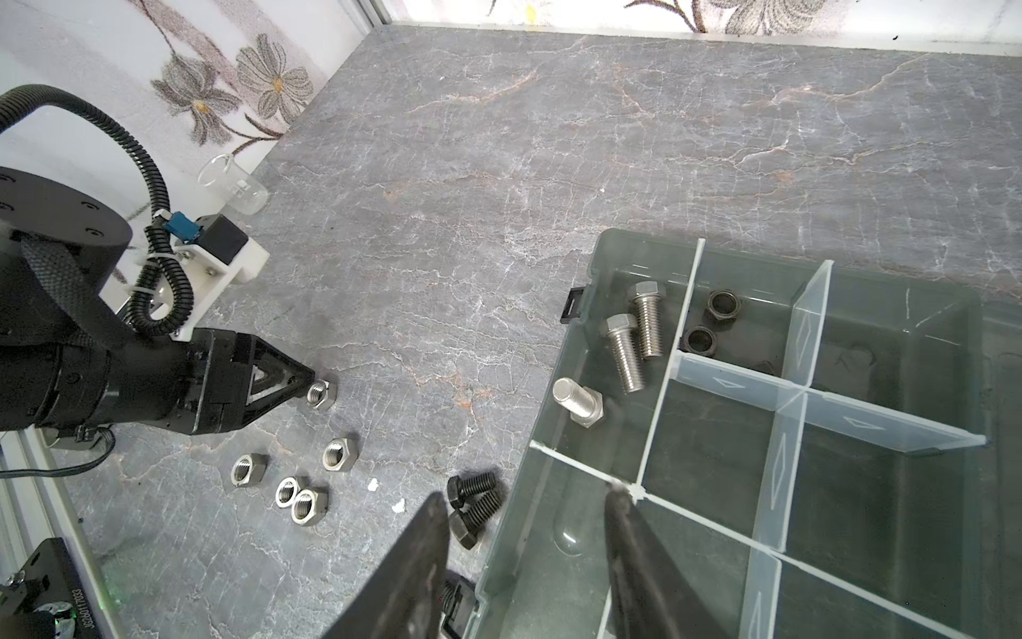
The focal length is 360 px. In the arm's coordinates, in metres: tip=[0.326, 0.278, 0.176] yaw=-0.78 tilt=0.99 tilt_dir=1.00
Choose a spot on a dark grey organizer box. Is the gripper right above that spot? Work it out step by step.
Dark grey organizer box: pixel (810, 482)
Where the gripper would land: (597, 518)
Error right in the image ≈ 0.122 m
Error up in the image ≈ 0.017 m
Image right, in the arm's axes = (cos(yaw), sin(yaw)) = (cos(-0.78), sin(-0.78)) = (0.711, -0.703)
Image up, in the arm's axes = (-sin(yaw), cos(yaw)) = (0.703, 0.711)
Move = error right × image right + error up × image up = 0.122 × (0.711, -0.703) + 0.017 × (0.703, 0.711) = (0.099, -0.074) m
New position = tip + move = (0.326, 0.278) + (0.099, -0.074) = (0.425, 0.204) m
Length of the move = √(0.099² + (-0.074)²) = 0.124 m
Lined up (within 0.02 m)? 0.124 ≥ 0.02, so no
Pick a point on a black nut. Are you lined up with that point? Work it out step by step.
Black nut: pixel (700, 338)
Where the gripper would land: (597, 518)
Error right in the image ≈ 0.083 m
Error up in the image ≈ 0.103 m
Image right, in the arm's axes = (cos(yaw), sin(yaw)) = (cos(-0.78), sin(-0.78)) = (0.711, -0.703)
Image up, in the arm's axes = (-sin(yaw), cos(yaw)) = (0.703, 0.711)
Move = error right × image right + error up × image up = 0.083 × (0.711, -0.703) + 0.103 × (0.703, 0.711) = (0.131, 0.015) m
New position = tip + move = (0.326, 0.278) + (0.131, 0.015) = (0.457, 0.293) m
Length of the move = √(0.131² + 0.015²) = 0.132 m
Lined up (within 0.02 m)? 0.132 ≥ 0.02, so no
